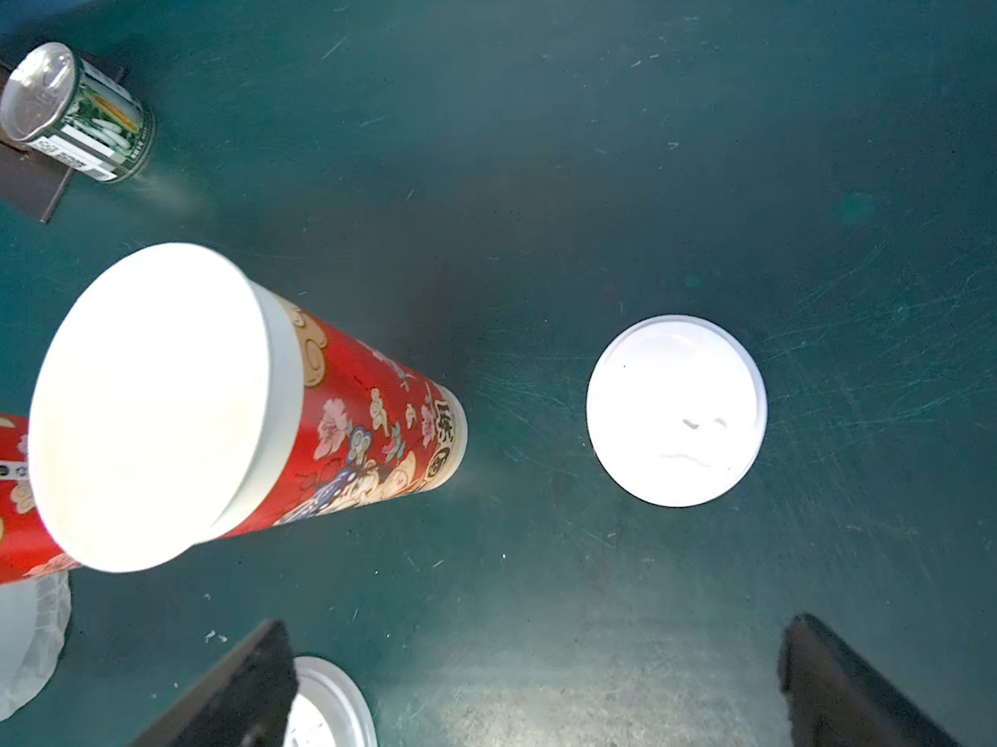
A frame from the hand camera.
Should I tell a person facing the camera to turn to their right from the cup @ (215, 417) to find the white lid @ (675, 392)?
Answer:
No.
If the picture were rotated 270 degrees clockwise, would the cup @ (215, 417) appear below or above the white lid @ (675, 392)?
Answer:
Below.
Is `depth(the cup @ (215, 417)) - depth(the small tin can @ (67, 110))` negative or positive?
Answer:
Negative.
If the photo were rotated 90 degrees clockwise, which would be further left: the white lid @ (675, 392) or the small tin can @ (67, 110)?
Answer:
The white lid.
